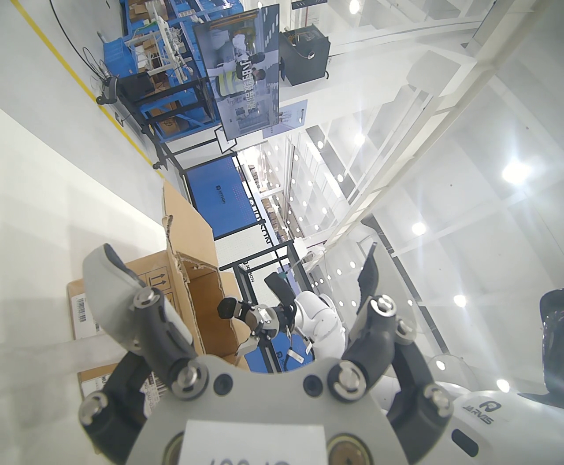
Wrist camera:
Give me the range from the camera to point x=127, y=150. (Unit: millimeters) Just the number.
2118
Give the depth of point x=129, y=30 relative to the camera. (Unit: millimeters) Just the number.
3364
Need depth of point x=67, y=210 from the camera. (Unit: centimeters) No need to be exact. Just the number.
34
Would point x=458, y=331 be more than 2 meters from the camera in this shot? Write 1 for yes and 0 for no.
1
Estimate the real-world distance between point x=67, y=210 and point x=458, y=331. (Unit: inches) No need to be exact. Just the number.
256
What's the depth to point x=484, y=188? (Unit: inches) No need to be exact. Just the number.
150
